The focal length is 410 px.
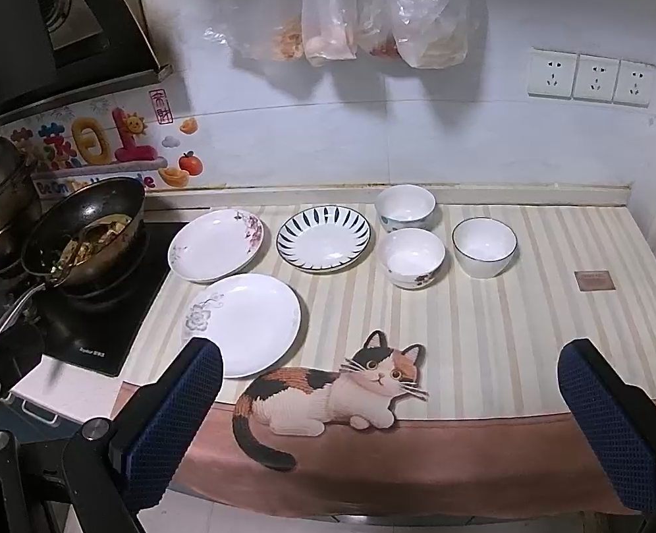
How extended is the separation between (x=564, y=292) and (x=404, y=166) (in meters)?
0.423

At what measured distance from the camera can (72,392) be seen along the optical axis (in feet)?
2.155

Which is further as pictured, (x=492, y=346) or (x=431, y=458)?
(x=492, y=346)

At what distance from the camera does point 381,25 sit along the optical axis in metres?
0.578

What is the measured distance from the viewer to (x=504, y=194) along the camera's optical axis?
84.6 cm

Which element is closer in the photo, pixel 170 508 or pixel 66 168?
pixel 66 168

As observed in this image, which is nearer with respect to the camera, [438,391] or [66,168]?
[438,391]

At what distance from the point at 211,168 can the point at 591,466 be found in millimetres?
957

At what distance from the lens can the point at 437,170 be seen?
84.1 centimetres

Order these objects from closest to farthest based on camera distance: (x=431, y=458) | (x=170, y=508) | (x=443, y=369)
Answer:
(x=431, y=458) → (x=443, y=369) → (x=170, y=508)

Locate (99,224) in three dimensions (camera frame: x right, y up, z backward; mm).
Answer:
(-546, 83, -864)

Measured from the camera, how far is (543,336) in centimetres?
61.6

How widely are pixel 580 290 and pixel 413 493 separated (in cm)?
47.4

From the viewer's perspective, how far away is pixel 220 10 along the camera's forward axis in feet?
1.936

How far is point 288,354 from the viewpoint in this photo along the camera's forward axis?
67.8 cm

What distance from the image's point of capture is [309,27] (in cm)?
57.6

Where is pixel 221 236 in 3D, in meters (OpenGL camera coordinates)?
(-0.244, 0.063, -0.914)

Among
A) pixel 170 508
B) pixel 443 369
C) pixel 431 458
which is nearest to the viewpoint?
pixel 431 458

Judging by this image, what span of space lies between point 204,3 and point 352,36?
0.322 m

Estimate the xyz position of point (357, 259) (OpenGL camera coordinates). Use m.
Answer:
(0.059, 0.014, -0.807)

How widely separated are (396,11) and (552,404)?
2.080ft

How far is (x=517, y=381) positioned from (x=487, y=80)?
1.794 ft

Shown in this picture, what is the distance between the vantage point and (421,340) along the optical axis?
659 mm
